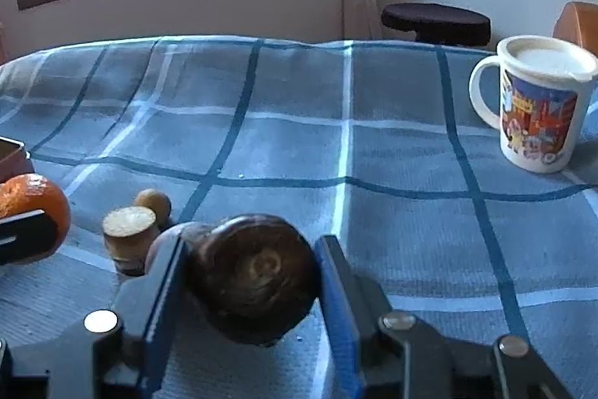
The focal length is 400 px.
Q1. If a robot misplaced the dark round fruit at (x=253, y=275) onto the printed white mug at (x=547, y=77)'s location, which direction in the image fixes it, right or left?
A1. Left

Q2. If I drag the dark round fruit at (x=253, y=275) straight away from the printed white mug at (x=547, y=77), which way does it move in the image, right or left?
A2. Left

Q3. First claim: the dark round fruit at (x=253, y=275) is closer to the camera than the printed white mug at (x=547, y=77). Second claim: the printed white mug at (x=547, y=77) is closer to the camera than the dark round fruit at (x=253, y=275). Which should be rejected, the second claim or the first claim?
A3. The second claim

